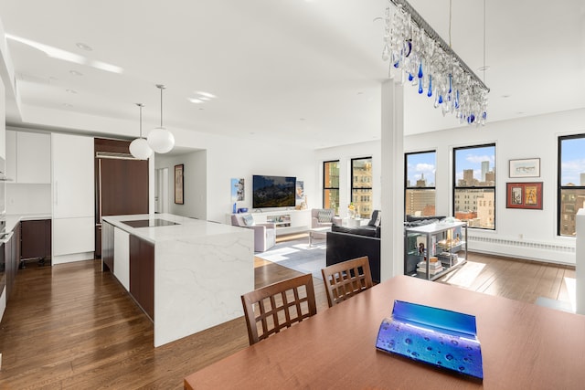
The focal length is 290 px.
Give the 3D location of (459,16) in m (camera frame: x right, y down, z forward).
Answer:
(1.31, -1.40, 2.28)

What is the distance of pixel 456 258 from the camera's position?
192 inches

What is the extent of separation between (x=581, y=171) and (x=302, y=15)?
5614 millimetres

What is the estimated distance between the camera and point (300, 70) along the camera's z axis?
130 inches

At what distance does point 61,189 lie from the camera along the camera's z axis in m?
4.85

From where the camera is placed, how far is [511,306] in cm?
143

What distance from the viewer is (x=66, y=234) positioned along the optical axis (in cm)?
490

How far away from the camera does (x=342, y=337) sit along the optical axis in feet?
3.69

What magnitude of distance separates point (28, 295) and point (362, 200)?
717 centimetres

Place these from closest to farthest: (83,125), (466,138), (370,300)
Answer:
(370,300)
(83,125)
(466,138)

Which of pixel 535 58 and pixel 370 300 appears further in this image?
pixel 535 58

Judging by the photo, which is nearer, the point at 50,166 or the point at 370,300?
the point at 370,300

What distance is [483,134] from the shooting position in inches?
233

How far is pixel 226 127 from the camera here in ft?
20.4

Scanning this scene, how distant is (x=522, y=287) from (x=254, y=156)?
20.2 ft

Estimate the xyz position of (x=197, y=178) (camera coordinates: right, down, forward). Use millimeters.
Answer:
(-2364, -411, 7246)

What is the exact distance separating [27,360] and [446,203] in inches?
276

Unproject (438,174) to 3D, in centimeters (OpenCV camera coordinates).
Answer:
(332, -46, 661)

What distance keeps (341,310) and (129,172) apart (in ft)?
17.8

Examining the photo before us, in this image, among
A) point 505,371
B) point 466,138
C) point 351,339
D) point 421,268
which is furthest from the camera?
point 466,138

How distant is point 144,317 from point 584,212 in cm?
434

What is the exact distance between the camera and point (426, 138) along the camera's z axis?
6824 mm

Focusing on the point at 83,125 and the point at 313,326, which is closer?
the point at 313,326
